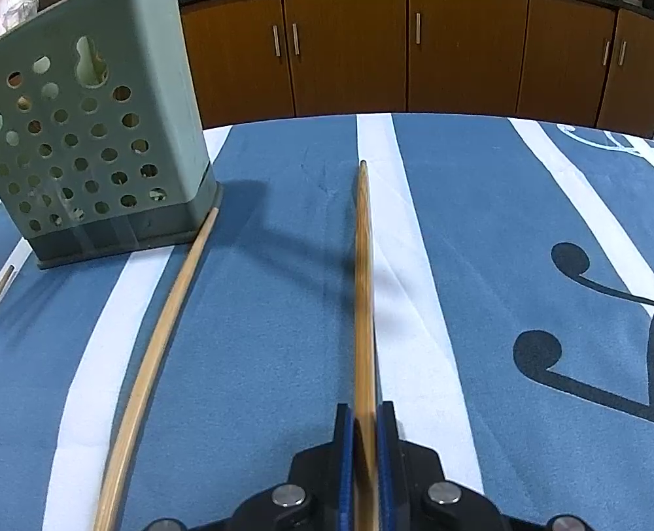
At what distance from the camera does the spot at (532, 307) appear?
15.5 centimeters
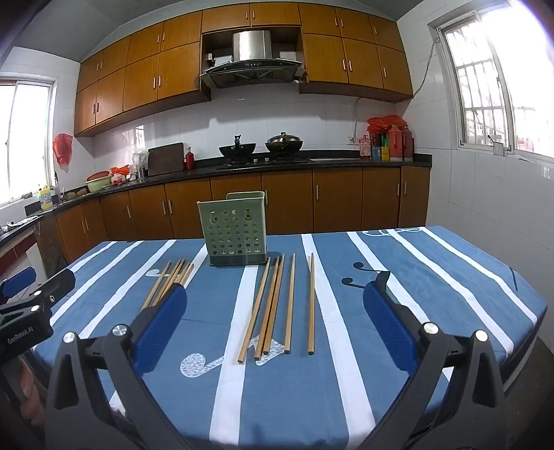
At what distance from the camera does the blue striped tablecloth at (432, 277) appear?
32.9 centimeters
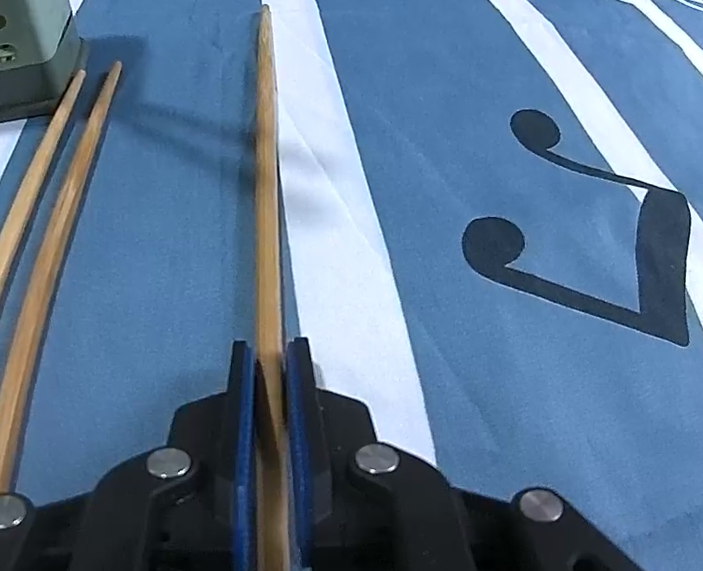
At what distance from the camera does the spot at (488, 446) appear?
12.6 centimeters
